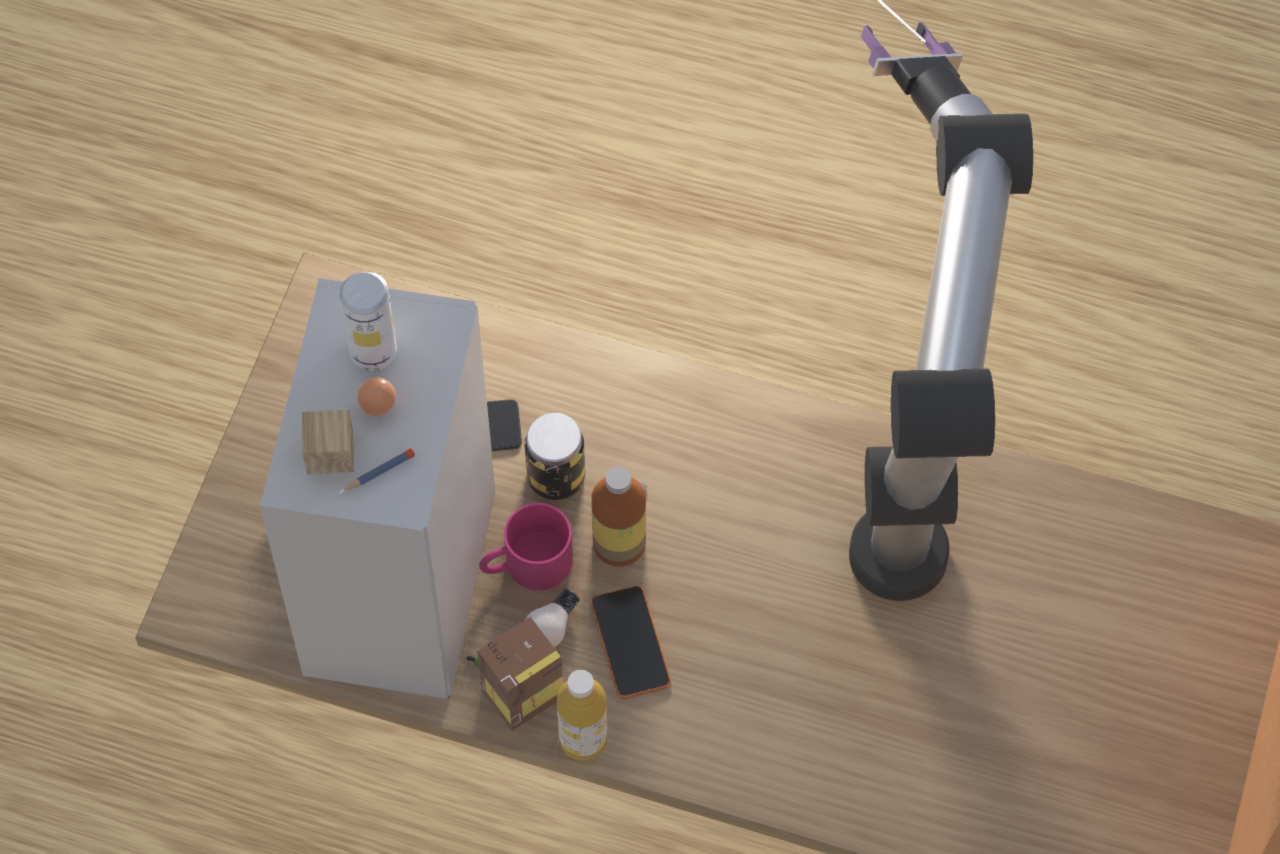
how far away is the box located at <520, 673> from the camera in this shot
In metres, please. Leave out the unit. Answer: 3.5
Determine the distance from the can located at <368, 321> to the box located at <520, 673>. In metres, please. Leave out the unit. Answer: 0.5
Relative to the camera, is the mug located at <534, 547> farther off than the can located at <368, 321>? Answer: Yes.
Depth reading at the phone located at <630, 642> (metres)? Leave out the unit. Answer: 3.6
am i right that the surface at <1272, 357> is further from camera than the surface at <395, 661> Answer: Yes.
